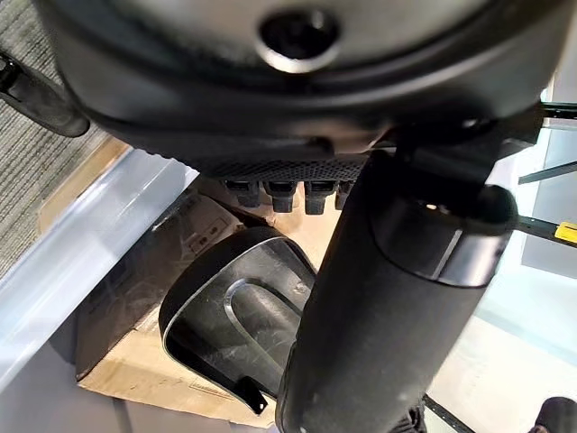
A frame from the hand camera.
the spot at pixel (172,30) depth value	42 mm.
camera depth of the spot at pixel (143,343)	247 mm.
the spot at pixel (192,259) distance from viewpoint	254 mm.
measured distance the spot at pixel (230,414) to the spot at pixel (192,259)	211 mm.
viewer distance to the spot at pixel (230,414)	331 mm.
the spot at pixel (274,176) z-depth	92 mm.
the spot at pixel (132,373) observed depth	248 mm.
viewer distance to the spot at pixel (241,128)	55 mm.
